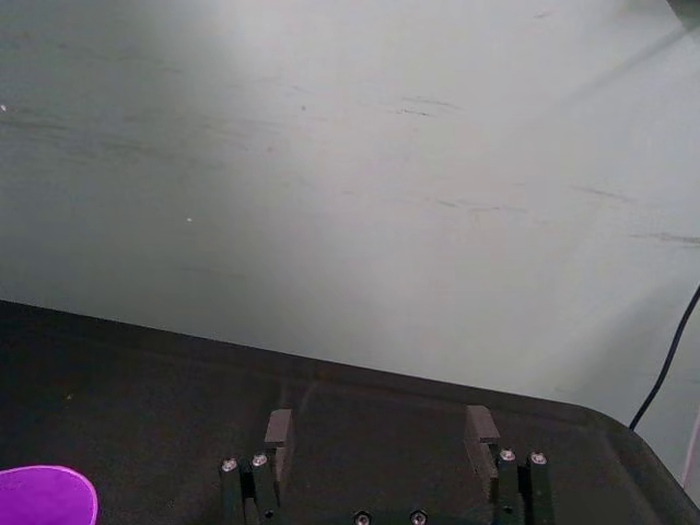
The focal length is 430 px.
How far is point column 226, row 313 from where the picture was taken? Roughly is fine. It's about 79 centimetres away.
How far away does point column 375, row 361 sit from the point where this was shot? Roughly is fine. About 79 centimetres from the camera.
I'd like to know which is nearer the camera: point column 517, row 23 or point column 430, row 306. Going with point column 517, row 23.
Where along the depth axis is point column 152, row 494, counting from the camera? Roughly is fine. The camera is 29 centimetres from point column 152, row 494.
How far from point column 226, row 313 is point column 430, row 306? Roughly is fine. I'd say 37 centimetres.
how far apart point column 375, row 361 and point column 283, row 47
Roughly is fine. Best guess: 54 centimetres.
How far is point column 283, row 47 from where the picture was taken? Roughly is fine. 64 centimetres.
